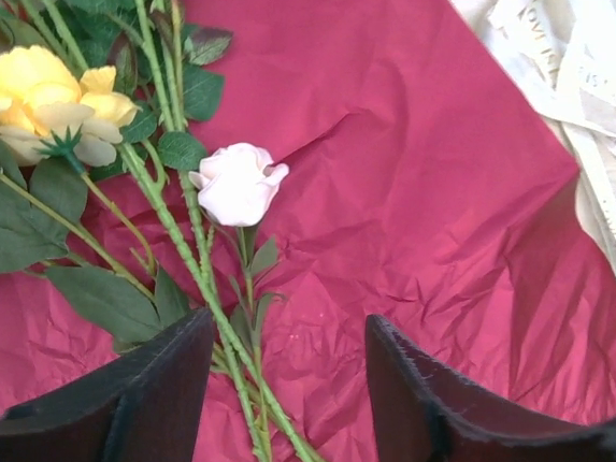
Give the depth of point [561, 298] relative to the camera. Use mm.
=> 334
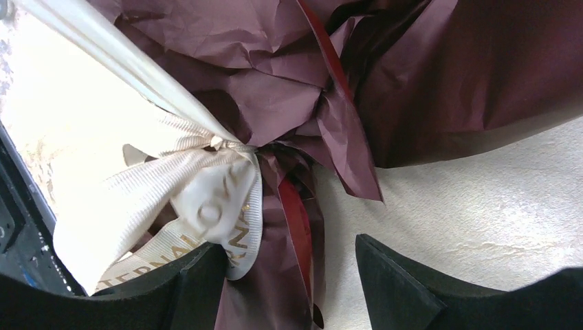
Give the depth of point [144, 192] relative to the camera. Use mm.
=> 105
